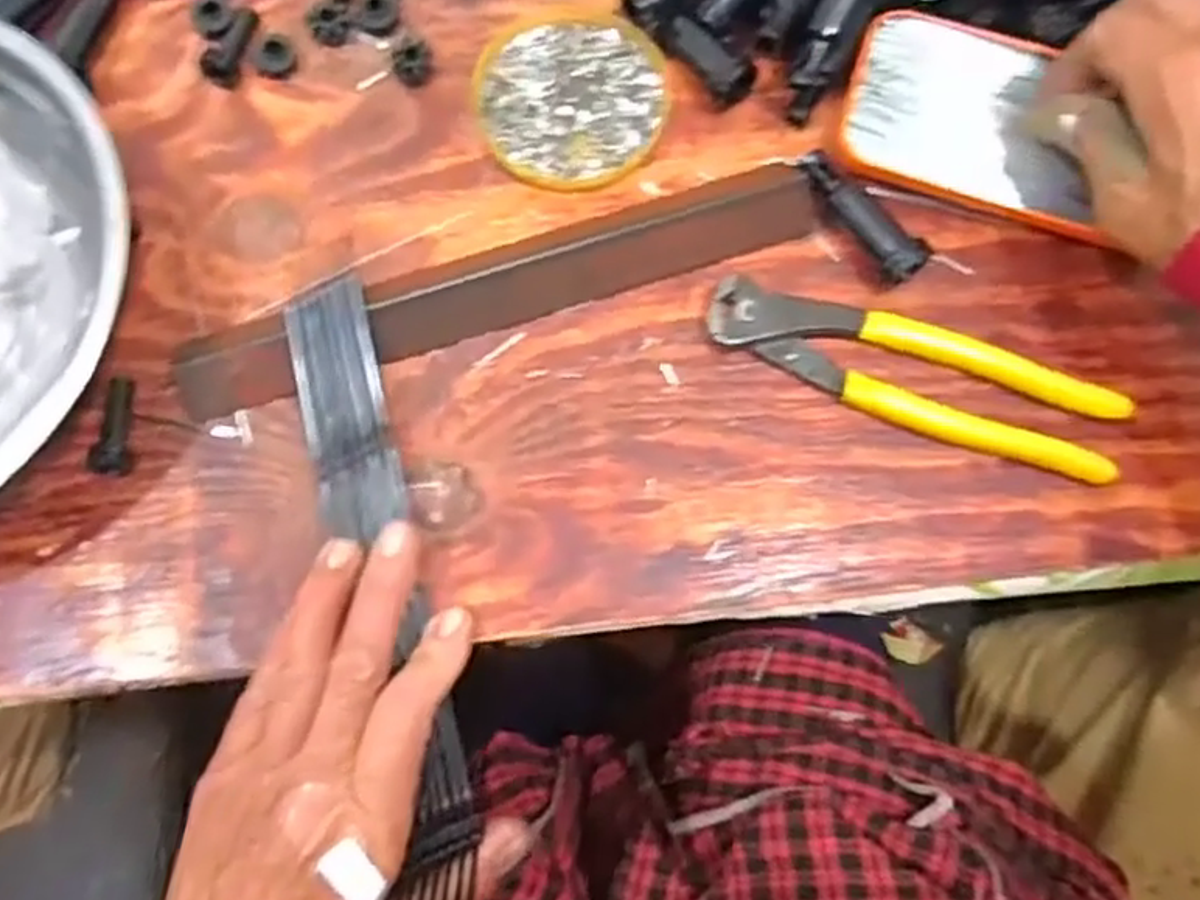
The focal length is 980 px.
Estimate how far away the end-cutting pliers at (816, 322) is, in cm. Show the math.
Edges: (705, 322), (1109, 459)
True span across the view ≈ 16.9 cm
Apparent span = √((1109 − 705)² + (459 − 322)²) = 427 px
Depth = focal length × true span / apparent span = 980 × 16.9 / 427 = 38.8 cm
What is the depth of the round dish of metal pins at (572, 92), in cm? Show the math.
Edges: (474, 103), (671, 103)
True span across the view ≈ 8.6 cm
Apparent span = 671 − 474 = 197 px
Depth = focal length × true span / apparent span = 980 × 8.6 / 197 = 42.8 cm
